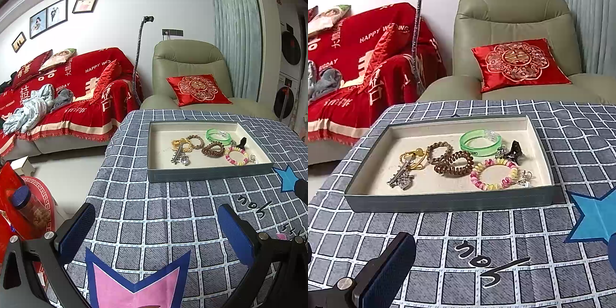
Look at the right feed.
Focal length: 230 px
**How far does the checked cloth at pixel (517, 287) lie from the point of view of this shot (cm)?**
19.3cm or so.

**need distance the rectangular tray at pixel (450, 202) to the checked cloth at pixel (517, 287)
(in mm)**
Straight line: 130mm.

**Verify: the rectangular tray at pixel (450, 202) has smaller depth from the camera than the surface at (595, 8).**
yes

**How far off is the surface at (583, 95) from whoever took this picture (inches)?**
Its depth is about 31.8in.

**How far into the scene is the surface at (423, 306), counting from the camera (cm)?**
Maybe 18.8cm.

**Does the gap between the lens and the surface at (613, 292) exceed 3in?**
yes

